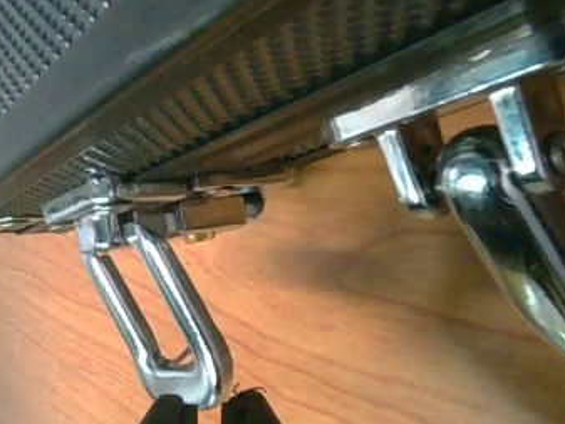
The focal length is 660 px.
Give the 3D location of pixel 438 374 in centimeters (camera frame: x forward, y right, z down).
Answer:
(11.1, 2.5, 2.6)

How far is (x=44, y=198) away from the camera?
0.336 feet

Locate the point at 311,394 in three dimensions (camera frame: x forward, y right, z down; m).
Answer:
(0.134, 0.005, 0.037)

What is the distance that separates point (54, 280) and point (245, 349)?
0.369ft

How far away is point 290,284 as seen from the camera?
0.136 meters

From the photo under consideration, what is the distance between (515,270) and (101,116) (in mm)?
48

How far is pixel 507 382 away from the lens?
0.102 meters

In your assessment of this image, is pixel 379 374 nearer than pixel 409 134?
No

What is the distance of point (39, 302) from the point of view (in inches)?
9.71

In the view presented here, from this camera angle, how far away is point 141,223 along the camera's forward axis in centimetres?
10.2

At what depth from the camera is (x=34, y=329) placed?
0.252 metres

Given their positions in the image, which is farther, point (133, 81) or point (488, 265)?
point (488, 265)

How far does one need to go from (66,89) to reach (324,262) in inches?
2.88

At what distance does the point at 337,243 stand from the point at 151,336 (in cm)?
3.8

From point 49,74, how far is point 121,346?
140mm

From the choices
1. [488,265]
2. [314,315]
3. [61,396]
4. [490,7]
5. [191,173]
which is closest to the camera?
[490,7]

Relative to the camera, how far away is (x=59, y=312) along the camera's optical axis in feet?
0.757

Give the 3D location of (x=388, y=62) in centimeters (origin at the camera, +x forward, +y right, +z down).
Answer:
(6.2, 1.0, -1.4)

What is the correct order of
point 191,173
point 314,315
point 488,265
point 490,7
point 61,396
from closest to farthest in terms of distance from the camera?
point 490,7 < point 488,265 < point 191,173 < point 314,315 < point 61,396

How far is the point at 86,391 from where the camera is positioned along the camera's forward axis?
218 mm

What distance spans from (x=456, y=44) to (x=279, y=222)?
80 millimetres

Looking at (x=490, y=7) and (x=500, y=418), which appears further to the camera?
(x=500, y=418)

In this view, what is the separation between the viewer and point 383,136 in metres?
0.079
